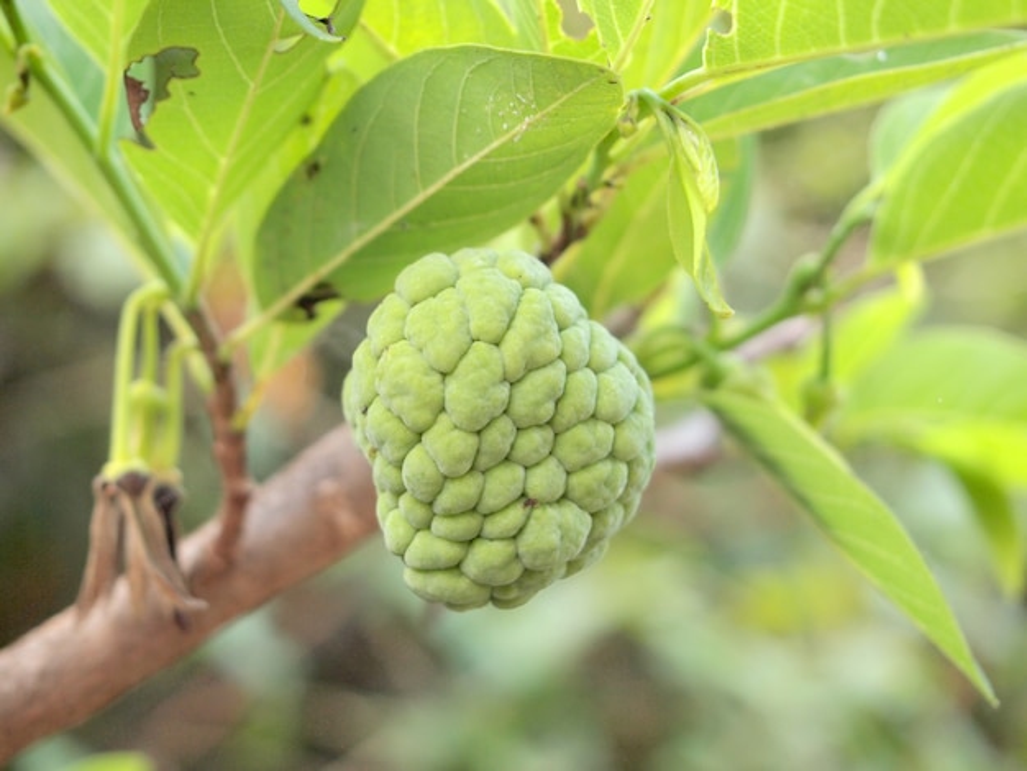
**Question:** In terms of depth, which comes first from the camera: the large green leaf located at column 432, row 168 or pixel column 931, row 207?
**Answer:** large green leaf located at column 432, row 168

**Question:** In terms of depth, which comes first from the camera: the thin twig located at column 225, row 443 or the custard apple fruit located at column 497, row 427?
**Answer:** custard apple fruit

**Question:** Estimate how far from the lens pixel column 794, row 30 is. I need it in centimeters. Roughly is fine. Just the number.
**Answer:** 32

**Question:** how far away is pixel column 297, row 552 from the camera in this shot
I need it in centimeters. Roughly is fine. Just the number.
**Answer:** 43

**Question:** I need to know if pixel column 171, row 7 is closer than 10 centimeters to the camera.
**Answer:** No.

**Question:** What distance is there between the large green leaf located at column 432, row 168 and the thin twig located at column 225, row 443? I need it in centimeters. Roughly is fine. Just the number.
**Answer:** 10

